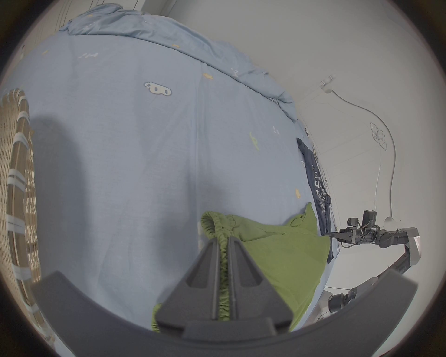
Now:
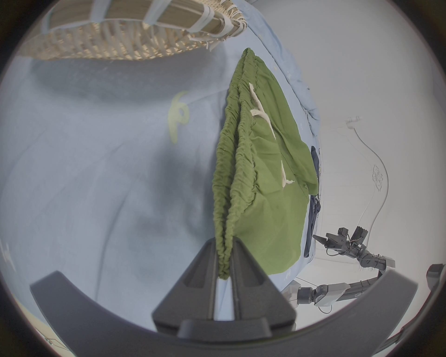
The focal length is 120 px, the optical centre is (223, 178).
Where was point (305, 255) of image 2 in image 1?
[329, 260]
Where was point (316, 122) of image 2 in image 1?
[290, 105]
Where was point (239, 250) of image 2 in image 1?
on the gripper
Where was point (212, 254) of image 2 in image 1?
on the gripper
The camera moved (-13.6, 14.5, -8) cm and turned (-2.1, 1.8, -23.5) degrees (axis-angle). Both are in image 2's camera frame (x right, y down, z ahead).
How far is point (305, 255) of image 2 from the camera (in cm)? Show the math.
Same point in image 1: (329, 260)
Lens distortion: too large to triangulate
Depth by eye ≈ 49.5 cm
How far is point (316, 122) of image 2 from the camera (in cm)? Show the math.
Same point in image 1: (290, 105)
Lens distortion: too large to triangulate
Depth by eye ≈ 74.3 cm
